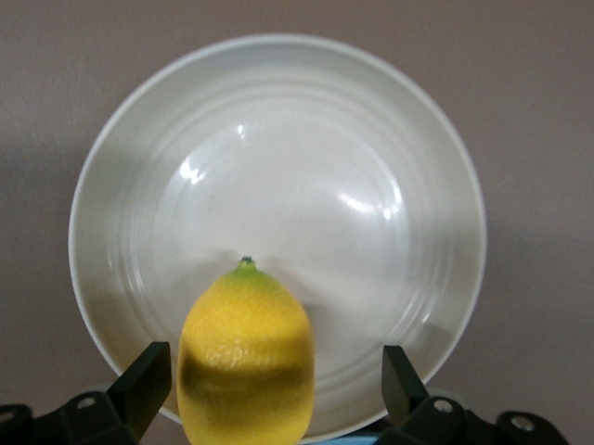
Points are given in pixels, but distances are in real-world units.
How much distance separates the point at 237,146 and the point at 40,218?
0.357 feet

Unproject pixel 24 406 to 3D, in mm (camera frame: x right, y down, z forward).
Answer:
(-82, 54, 107)

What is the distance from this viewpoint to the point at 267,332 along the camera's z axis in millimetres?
143

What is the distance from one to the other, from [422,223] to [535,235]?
2.88 inches

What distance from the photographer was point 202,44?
182 mm

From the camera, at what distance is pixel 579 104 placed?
0.20 meters

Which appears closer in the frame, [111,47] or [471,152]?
[111,47]

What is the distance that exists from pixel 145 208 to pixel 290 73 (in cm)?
9.9

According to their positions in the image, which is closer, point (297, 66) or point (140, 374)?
point (140, 374)

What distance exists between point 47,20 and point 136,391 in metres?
0.18

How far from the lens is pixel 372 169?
192mm

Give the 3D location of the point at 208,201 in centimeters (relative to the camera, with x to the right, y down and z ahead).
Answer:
(-4.7, -1.3, 18.6)

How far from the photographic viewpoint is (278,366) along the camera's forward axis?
0.14 meters

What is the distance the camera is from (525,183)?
20.6 cm

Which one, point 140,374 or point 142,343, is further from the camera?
point 142,343

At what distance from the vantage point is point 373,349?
7.87 inches

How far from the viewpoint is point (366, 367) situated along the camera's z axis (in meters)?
0.20

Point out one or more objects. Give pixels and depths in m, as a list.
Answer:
- plate (307, 166): 0.189 m
- yellow lemon (246, 356): 0.138 m
